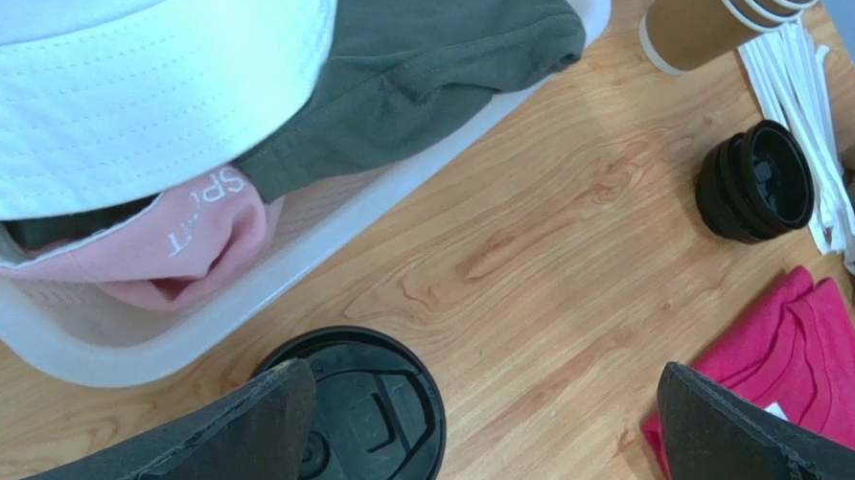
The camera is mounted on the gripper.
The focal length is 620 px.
Is the target, the lidded coffee cup, left or right of where the fingers are? Answer in a sentence.
Answer: The lidded coffee cup lies to the gripper's left.
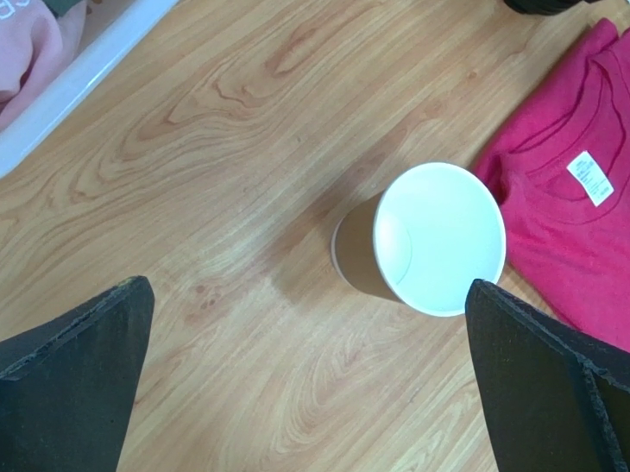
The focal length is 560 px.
Is the target, the cup at pixel <431, 240>, left or right of where the fingers are? Answer in a sentence.
Answer: The cup at pixel <431, 240> lies to the gripper's right.
